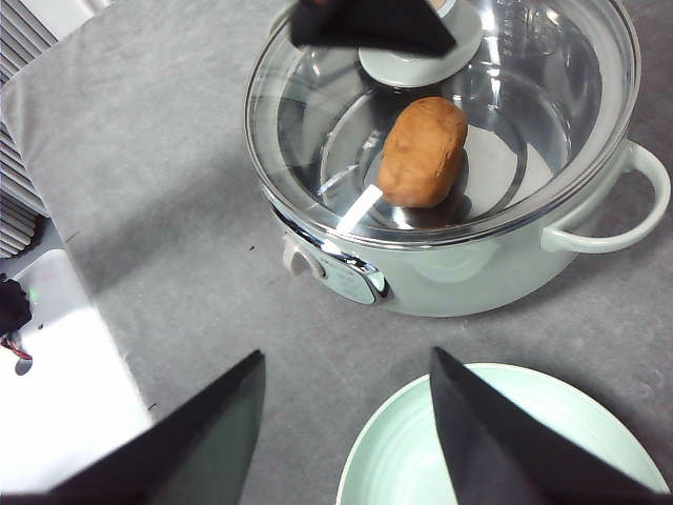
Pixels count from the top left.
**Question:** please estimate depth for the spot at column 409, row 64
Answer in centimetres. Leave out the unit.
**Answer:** 26.2

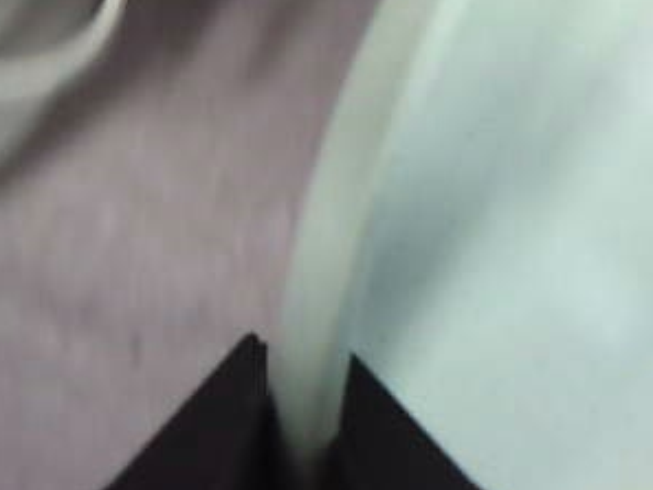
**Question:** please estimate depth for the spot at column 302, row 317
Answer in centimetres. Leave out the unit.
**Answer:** 10.1

